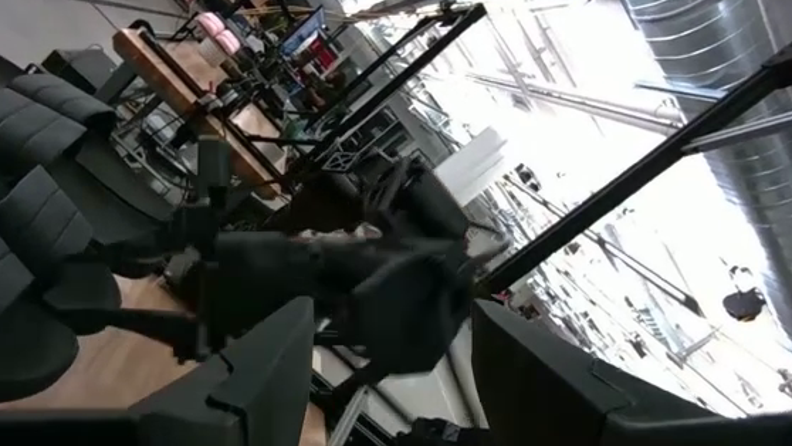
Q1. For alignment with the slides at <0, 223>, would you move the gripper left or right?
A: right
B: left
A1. B

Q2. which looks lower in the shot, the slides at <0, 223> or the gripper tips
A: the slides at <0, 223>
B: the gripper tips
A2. B

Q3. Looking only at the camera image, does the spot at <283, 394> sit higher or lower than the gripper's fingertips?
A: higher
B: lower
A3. B

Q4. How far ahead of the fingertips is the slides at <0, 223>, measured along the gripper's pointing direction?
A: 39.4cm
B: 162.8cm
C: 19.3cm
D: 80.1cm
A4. C

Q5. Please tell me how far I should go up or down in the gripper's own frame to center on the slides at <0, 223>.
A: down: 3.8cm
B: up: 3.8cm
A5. A

